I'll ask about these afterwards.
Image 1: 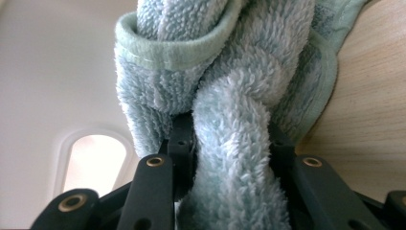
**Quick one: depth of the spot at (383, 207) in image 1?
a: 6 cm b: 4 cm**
a: 6 cm

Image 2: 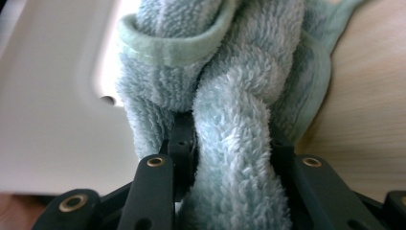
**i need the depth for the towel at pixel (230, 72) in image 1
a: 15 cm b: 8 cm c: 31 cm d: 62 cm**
b: 8 cm

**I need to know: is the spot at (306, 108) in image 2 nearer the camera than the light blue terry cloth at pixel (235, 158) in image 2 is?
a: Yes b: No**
b: No

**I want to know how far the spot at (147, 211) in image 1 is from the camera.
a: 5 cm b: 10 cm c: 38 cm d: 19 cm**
a: 5 cm

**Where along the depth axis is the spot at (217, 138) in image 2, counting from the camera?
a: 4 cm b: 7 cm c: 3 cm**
b: 7 cm

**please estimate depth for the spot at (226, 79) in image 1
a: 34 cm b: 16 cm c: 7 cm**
c: 7 cm

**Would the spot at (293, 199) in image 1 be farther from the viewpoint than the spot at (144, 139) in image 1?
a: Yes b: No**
b: No

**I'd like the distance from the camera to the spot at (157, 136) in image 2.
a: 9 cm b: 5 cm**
a: 9 cm

